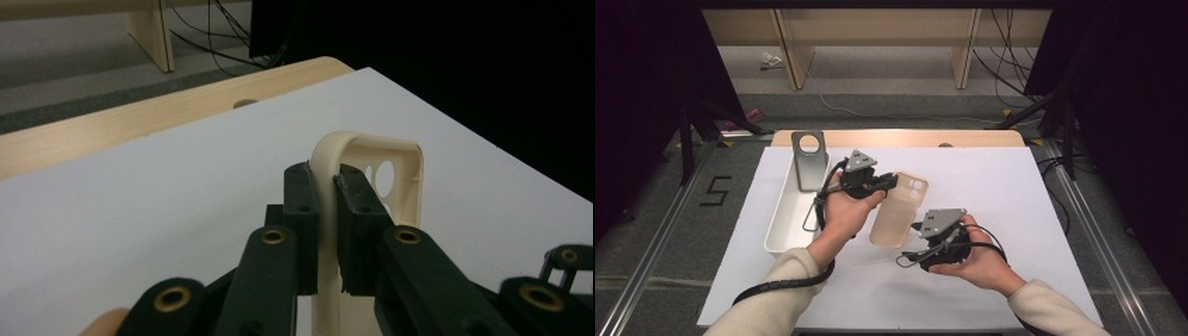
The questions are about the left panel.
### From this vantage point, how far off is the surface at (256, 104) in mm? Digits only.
418

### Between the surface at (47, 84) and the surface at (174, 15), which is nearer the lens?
surface at (47, 84)

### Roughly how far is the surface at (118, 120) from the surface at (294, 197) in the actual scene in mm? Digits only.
383

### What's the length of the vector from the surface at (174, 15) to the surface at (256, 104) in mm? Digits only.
2064

